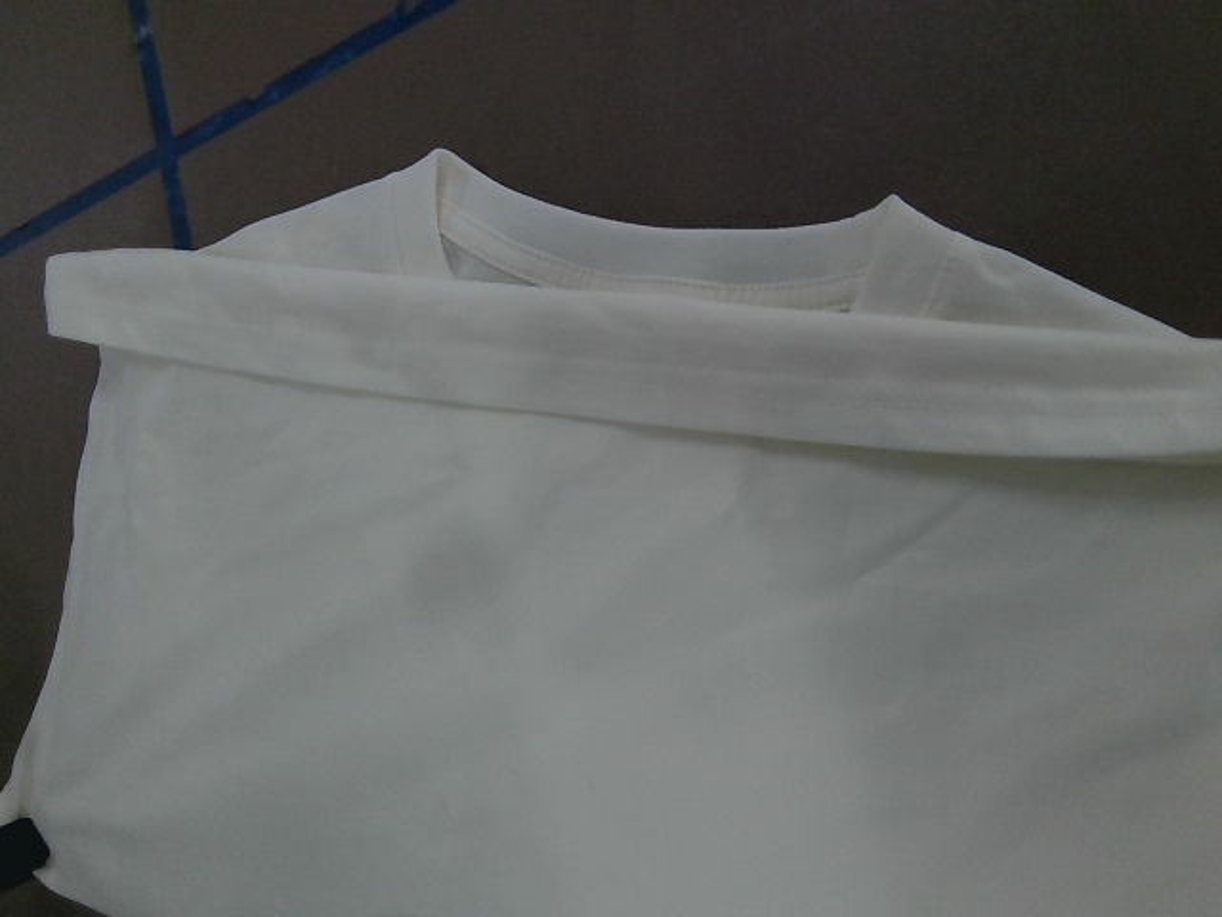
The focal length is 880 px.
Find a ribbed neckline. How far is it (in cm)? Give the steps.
Location: (652, 241)
Edge pixels: (398, 208), (942, 263)
Apparent size = √((942 - 398)² + (263 - 208)²) = 547 px
Real size ≈ 19.2 cm
Distance = focal length · real size / apparent size = 880 · 19.2 / 547 = 30.9 cm
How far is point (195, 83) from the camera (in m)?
0.378
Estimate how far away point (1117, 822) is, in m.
0.247
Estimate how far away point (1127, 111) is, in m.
0.251
